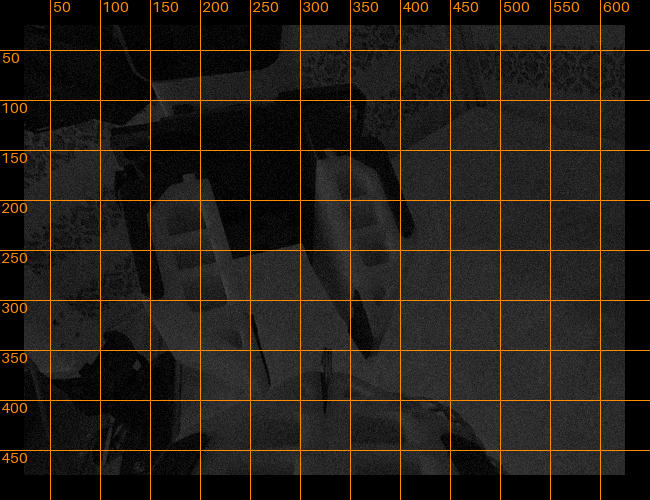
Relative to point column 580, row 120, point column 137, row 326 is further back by 6.0 inches.
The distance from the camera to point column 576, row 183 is 18.7 inches.
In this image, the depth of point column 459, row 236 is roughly 19.9 inches.
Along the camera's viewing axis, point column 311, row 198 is 5.6 inches out.
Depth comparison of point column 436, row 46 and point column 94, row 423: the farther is point column 436, row 46.
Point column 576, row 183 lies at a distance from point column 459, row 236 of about 6.3 inches.
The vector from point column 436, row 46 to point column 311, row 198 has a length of 28.7 inches.
